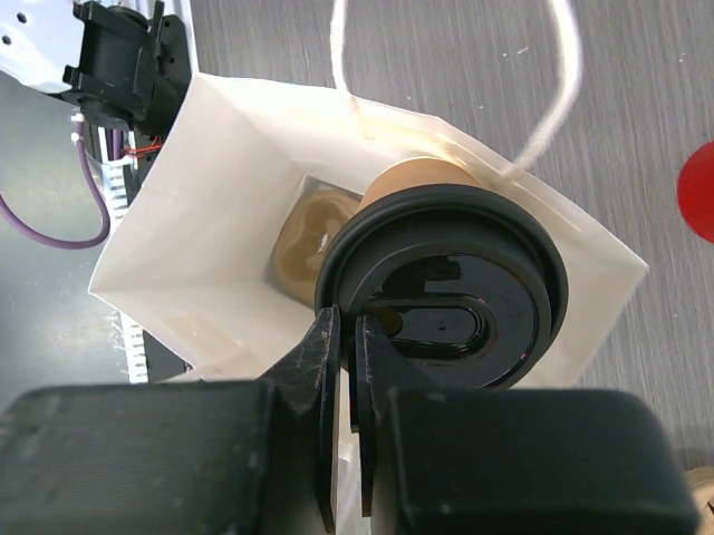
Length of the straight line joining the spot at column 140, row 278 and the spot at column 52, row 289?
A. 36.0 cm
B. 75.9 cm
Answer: A. 36.0 cm
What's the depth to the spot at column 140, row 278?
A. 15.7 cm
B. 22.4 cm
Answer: B. 22.4 cm
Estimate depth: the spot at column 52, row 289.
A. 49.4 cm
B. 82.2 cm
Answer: A. 49.4 cm
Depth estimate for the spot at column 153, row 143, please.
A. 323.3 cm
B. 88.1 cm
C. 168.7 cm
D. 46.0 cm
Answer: D. 46.0 cm
